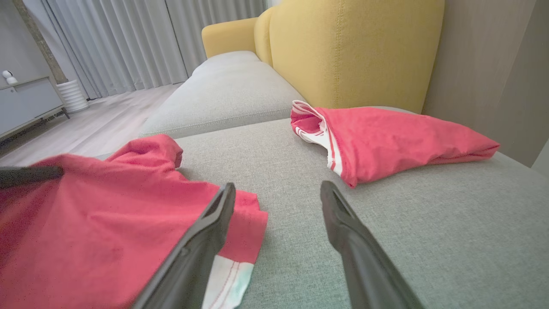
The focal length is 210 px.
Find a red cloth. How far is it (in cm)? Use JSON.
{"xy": [380, 142], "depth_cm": 26.0}
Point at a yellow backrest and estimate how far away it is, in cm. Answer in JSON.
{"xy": [353, 46], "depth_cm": 50.7}
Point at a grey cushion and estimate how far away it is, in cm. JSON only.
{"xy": [235, 93], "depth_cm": 72.8}
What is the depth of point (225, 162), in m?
0.30
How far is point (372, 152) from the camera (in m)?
0.24
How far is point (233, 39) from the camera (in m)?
2.48
